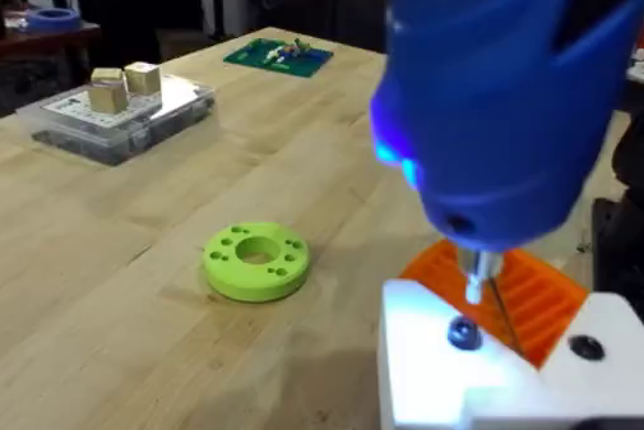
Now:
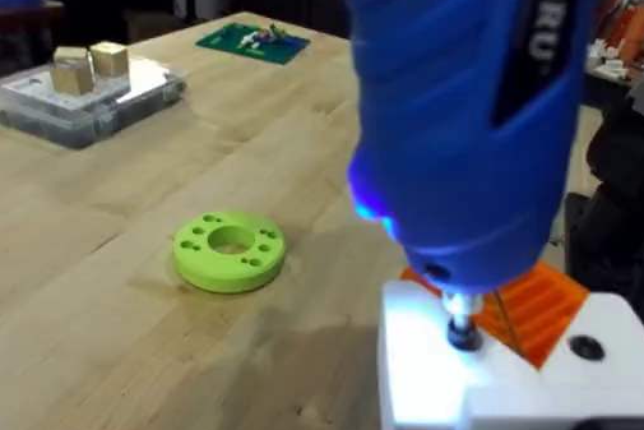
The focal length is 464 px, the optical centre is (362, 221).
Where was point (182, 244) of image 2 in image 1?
[212, 255]
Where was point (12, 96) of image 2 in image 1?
[53, 116]
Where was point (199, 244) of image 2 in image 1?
[227, 254]
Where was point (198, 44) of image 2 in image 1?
[226, 60]
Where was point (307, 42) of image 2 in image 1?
[331, 55]
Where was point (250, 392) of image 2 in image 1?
[277, 398]
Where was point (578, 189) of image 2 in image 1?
[605, 194]
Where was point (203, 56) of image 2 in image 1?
[231, 72]
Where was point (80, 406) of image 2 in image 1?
[117, 410]
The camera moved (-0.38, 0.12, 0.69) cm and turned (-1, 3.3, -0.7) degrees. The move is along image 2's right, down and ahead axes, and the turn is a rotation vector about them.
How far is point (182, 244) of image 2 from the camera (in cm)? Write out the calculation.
In image 1: (212, 255)
Lens distortion: small
Corrected for the turn = (212, 255) rotated by (1, -3.3, 0.7) degrees = (182, 245)
Parallax in y = 245 - 244 = 1 px, too small to triangulate
Depth by eye ≈ 36.6 cm
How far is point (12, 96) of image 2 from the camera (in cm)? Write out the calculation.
In image 1: (53, 116)
Lens distortion: small
Corrected for the turn = (53, 116) rotated by (1, -3.3, 0.7) degrees = (13, 99)
Parallax in y = 99 - 96 = 3 px, too small to triangulate
Depth by eye ≈ 48.6 cm
